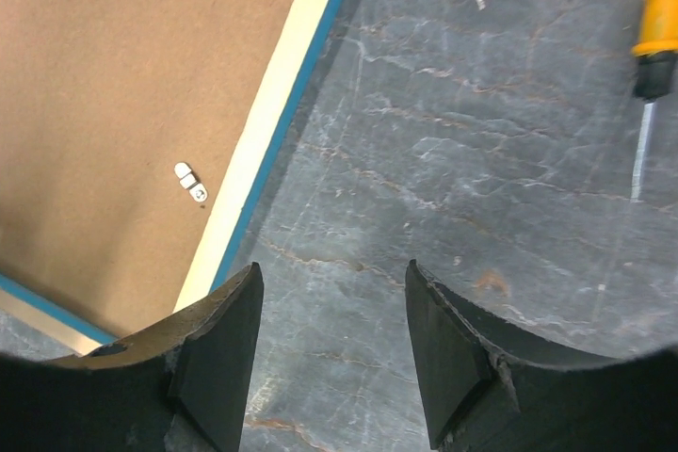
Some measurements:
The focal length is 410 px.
Would a 10 centimeters advance of the TCP along its approach vector fall short of the screwdriver?
No.
Looking at the image, is the screwdriver situated on the gripper's left or right?
Right.
